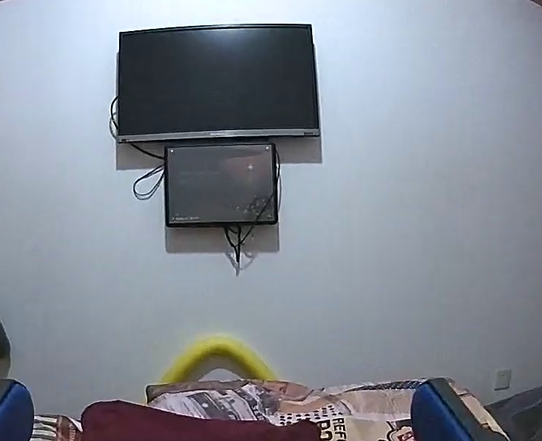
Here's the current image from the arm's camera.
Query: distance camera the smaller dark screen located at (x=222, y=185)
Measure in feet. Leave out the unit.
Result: 5.2
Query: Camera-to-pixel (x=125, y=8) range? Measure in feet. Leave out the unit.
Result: 5.3
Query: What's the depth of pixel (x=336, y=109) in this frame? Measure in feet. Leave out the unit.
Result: 5.5
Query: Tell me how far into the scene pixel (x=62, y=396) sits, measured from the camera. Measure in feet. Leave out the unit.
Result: 5.2
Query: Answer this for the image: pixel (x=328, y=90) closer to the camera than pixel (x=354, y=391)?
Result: no
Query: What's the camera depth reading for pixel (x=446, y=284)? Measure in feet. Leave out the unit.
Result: 5.7
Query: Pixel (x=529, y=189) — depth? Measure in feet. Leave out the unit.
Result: 5.8
